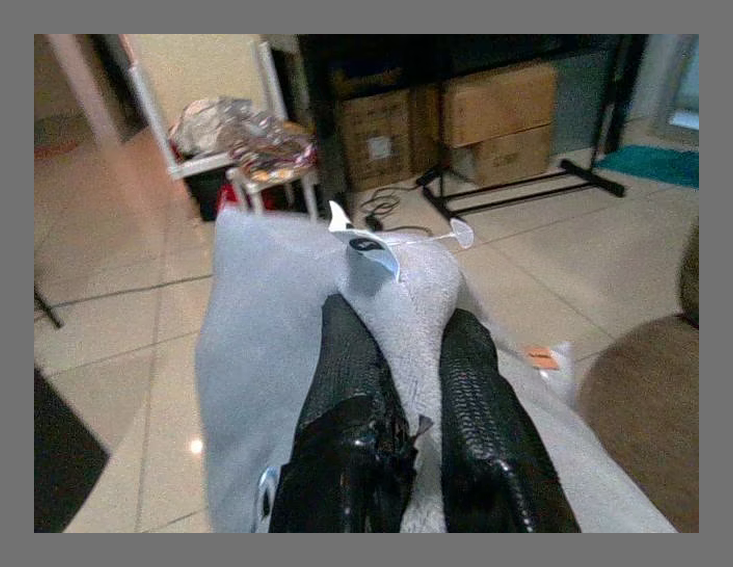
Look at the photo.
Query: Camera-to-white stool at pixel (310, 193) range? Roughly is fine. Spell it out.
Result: Sixty-four inches.
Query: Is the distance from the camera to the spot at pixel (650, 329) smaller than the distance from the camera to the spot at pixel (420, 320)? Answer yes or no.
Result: No.
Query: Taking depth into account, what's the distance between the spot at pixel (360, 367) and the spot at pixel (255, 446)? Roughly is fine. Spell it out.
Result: Three inches.
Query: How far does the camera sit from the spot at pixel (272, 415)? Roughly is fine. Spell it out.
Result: Five inches.
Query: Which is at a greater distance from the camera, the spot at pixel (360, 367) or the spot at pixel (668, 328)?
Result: The spot at pixel (668, 328).
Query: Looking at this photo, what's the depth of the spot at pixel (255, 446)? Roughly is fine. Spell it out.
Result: Five inches.
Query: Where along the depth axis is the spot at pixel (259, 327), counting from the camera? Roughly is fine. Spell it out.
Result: Five inches.
